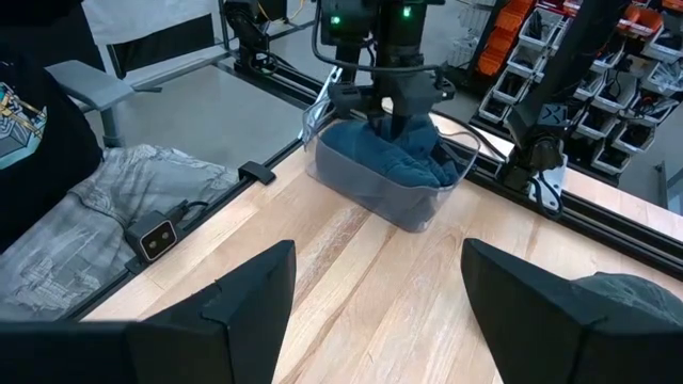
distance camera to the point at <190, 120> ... 84.2 inches
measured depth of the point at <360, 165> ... 19.4 inches
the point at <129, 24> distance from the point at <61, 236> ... 79.8 inches
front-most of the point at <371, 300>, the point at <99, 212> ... The point at <371, 300>
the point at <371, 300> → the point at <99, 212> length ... 22.9 inches
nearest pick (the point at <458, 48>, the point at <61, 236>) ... The point at <61, 236>
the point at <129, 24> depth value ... 82.6 inches
